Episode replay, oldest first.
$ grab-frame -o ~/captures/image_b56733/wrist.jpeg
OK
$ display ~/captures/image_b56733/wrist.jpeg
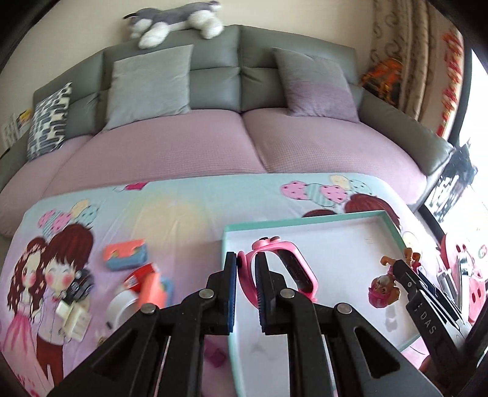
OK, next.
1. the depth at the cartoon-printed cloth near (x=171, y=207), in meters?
0.312m
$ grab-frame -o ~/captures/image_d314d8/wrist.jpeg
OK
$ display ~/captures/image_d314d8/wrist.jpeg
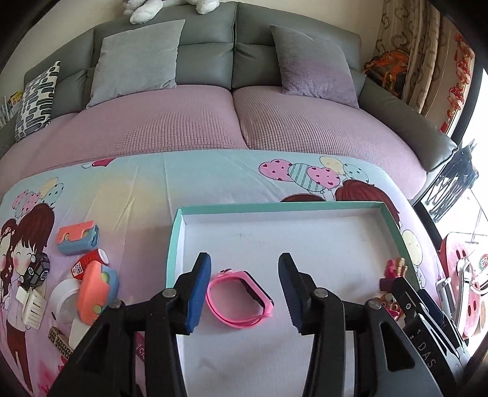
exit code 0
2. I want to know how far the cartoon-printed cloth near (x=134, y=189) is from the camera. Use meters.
0.244m
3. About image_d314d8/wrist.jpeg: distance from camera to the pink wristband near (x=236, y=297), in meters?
0.169m
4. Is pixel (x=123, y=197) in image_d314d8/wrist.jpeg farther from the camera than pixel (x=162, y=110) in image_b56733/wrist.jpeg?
no
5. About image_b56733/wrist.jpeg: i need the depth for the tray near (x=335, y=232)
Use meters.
0.281m
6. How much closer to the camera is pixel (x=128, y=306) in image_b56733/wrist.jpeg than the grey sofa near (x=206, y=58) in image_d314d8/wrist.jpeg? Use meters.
0.442m
